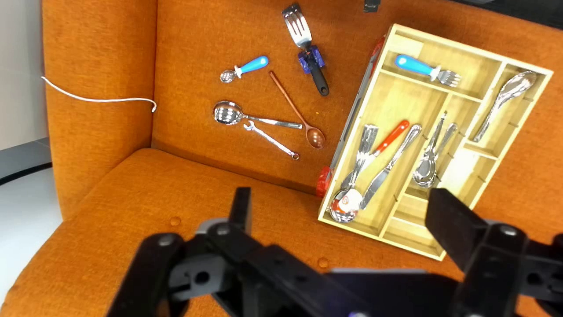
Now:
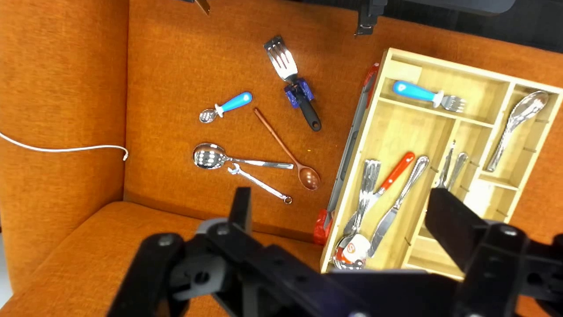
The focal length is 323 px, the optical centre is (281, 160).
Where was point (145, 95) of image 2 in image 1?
[173, 54]
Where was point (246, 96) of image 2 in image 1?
[263, 59]
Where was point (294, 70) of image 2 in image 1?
[309, 37]
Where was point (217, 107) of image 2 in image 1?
[236, 68]
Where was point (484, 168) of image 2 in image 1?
[471, 138]
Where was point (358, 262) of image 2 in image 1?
[350, 212]
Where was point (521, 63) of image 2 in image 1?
[525, 40]
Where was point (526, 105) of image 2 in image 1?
[516, 83]
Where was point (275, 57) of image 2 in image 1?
[292, 24]
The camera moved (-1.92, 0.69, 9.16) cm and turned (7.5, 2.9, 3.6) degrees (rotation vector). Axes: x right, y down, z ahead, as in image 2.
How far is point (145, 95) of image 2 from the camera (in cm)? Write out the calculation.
Same point in image 1: (173, 54)
Lens distortion: small
Without the rotation = (173, 54) rotated by (-7.5, -2.9, -3.6) degrees = (153, 105)
Shift in y = 105 - 95 = 10 px
Pixels from centre = 105 - 160 = -55 px
Depth = (focal length · move down - pixels from centre · move ahead) / shift = (323 · 0.69 - (-55) · 9.16) / 10 = (222.87 - (-503.8)) / 10 = 726.67 / 10 = 72.7 cm
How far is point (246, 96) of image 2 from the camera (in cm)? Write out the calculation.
Same point in image 1: (263, 59)
Lens distortion: small
Without the rotation = (263, 59) rotated by (-7.5, -2.9, -3.6) degrees = (243, 105)
Shift in y = 105 - 96 = 9 px, too small to triangulate
Estimated depth ≈ 70.1 cm
